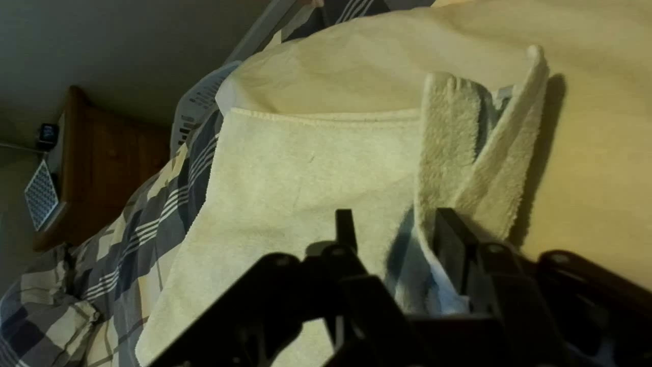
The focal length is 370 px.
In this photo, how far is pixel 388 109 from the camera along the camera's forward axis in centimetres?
28.2

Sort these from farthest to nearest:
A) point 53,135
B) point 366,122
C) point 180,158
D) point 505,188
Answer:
point 53,135 → point 180,158 → point 366,122 → point 505,188

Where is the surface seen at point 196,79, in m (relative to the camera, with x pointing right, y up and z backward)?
(-0.692, 0.560, -1.954)

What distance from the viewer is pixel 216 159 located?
0.40 meters

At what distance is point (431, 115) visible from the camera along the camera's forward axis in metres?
0.18

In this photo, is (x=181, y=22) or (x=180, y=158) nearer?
(x=180, y=158)

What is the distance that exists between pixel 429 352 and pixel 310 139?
0.27 metres

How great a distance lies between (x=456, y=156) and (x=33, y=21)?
1.87 metres

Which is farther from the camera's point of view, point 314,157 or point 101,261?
point 101,261

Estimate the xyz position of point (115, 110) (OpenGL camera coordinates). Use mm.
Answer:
(-1082, 386, -1901)

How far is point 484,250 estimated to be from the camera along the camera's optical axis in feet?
0.41

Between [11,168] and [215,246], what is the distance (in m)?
1.87

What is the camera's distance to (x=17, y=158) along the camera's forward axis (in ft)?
5.56

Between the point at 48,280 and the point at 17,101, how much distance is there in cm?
117.7

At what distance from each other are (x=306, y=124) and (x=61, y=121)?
183.1 cm

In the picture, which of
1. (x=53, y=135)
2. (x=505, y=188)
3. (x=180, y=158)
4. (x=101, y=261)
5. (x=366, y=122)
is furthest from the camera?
(x=53, y=135)

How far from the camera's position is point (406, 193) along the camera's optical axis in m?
0.23

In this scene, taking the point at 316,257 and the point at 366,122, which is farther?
the point at 366,122

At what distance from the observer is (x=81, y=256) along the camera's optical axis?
1005mm

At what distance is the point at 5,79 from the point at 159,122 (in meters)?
0.66

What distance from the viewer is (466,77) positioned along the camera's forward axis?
0.25 m

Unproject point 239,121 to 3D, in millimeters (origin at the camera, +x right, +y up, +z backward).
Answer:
(-97, 70, -403)

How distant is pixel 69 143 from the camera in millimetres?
1551
